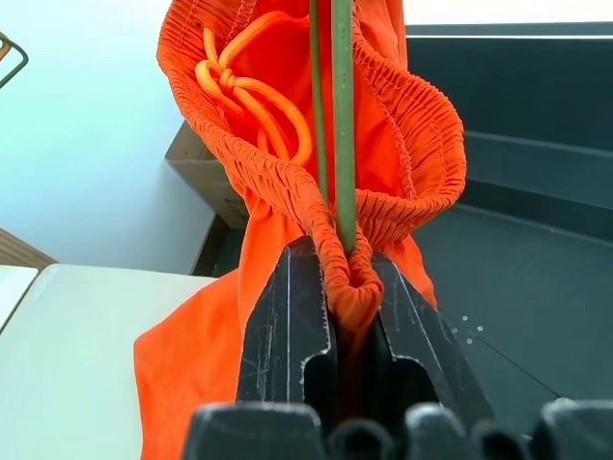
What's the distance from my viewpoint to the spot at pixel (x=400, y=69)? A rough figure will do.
12 centimetres.
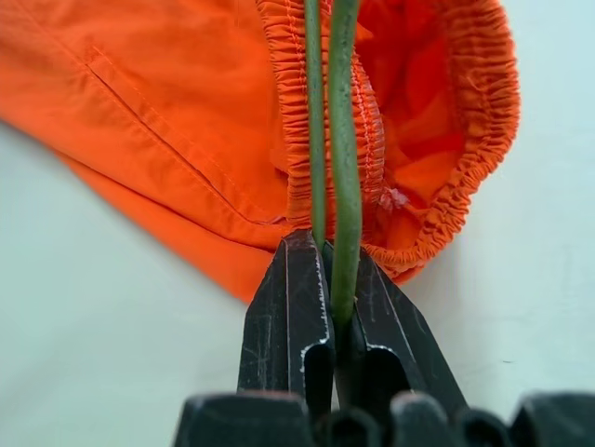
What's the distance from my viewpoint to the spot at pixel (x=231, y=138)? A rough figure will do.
15 centimetres.
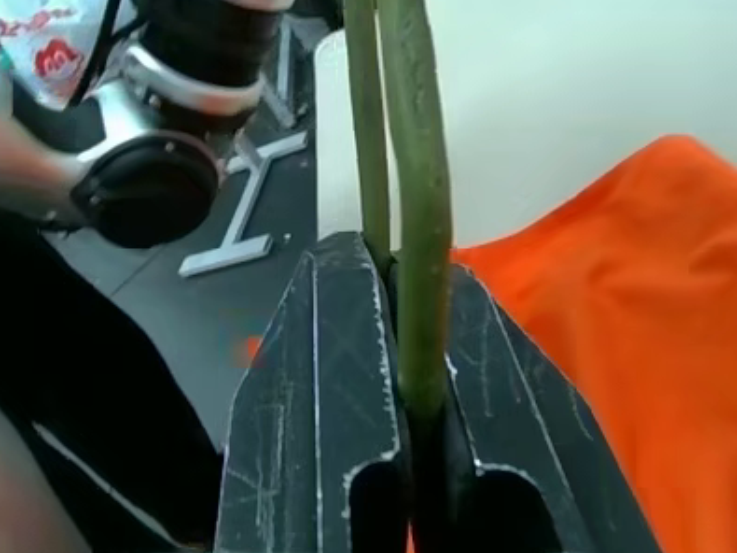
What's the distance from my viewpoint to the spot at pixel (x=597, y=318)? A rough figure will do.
28 centimetres.
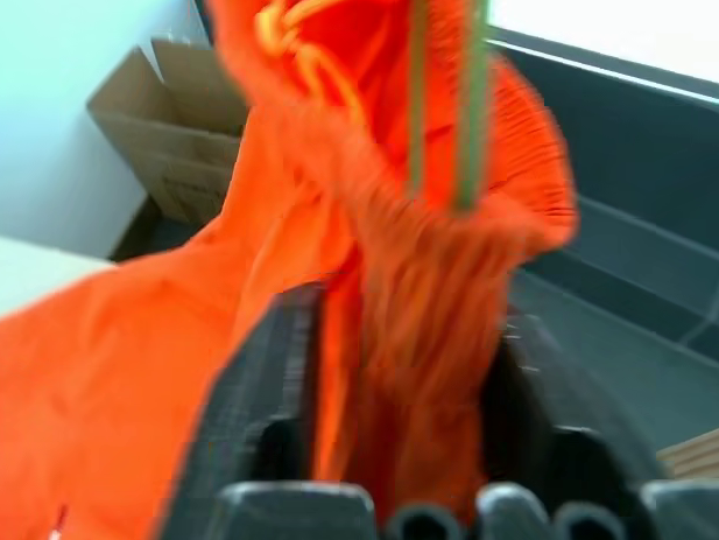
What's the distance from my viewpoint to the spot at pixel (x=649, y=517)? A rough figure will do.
5 centimetres.
